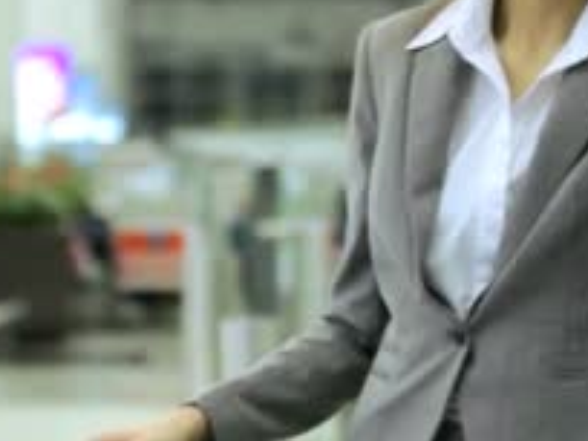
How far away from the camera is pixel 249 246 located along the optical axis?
8819 mm

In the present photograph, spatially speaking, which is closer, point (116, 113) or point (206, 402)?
point (206, 402)

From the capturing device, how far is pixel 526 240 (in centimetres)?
227

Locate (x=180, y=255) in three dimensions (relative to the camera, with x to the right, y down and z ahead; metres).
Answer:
(-0.90, 0.27, 20.03)

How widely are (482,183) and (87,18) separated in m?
46.2

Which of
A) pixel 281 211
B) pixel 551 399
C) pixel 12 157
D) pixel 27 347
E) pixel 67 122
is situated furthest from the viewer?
pixel 67 122

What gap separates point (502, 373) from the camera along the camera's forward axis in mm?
2271

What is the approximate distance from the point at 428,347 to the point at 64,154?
1970 cm

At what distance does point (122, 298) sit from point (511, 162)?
18585 millimetres

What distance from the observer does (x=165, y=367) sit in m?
16.0

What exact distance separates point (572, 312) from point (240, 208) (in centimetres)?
836

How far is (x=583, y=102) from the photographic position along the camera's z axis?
90.6 inches

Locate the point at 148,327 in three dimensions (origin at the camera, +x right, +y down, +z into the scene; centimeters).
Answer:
(-113, 83, 1969)

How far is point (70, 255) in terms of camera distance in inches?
679

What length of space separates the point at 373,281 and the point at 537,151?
351 millimetres

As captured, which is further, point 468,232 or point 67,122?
point 67,122

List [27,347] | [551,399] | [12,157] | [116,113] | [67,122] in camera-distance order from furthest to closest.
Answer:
[116,113], [67,122], [12,157], [27,347], [551,399]

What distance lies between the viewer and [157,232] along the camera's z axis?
67.5 ft

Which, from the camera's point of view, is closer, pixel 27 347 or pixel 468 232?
pixel 468 232

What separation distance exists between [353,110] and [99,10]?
5350cm

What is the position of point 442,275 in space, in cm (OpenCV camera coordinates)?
(14, 5, 236)

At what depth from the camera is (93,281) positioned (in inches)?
754

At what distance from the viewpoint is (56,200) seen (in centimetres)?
1814
